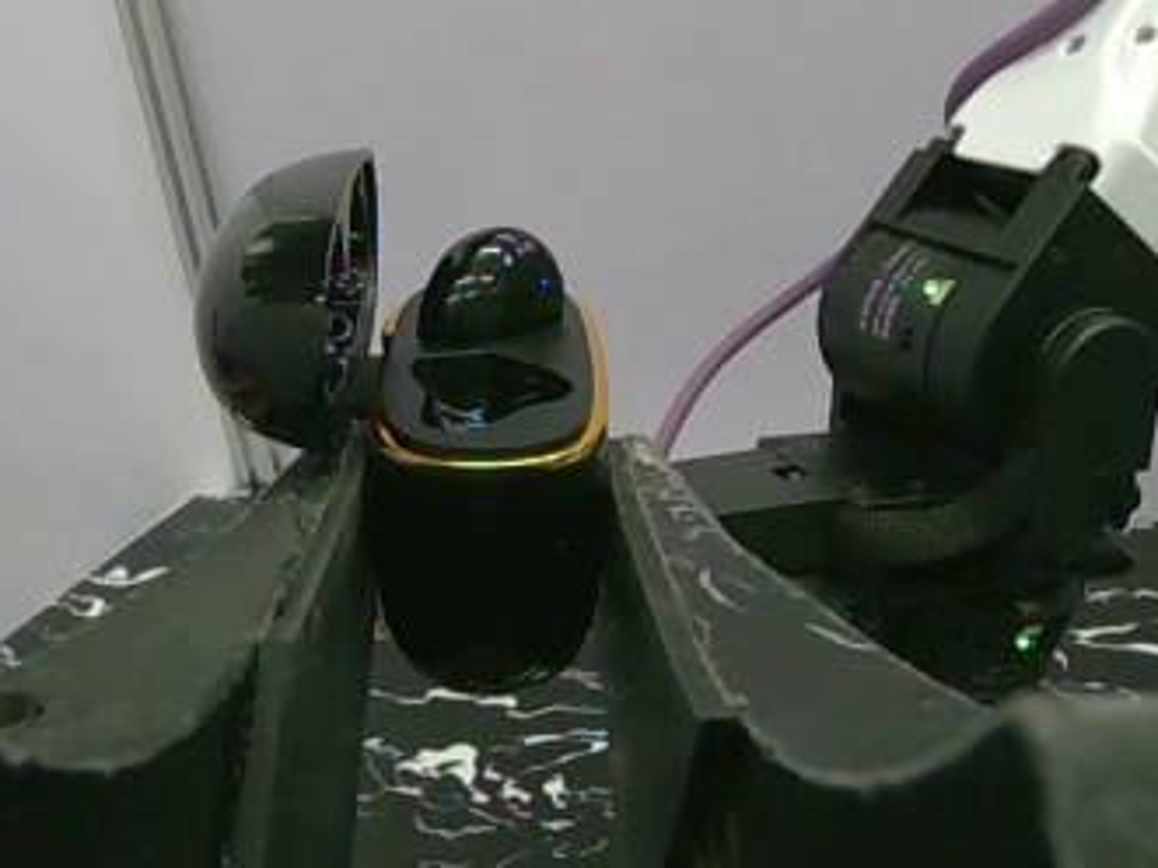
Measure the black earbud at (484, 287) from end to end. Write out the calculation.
Real span ≈ 1.5 cm
Edges: (422, 306), (556, 266)
Span in the image = √((556 − 422)² + (306 − 266)²) = 140 px
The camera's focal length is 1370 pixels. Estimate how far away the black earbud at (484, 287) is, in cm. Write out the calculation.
Depth = focal length × real span ÷ span in the image = 1370 × 1.5 ÷ 140 = 14.7 cm
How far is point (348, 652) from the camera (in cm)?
11.2
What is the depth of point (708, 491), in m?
0.327
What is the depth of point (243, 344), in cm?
12.4
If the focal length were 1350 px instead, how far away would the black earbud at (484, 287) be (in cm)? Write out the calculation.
Depth = focal length × real span ÷ span in the image = 1350 × 1.5 ÷ 140 = 14.5 cm
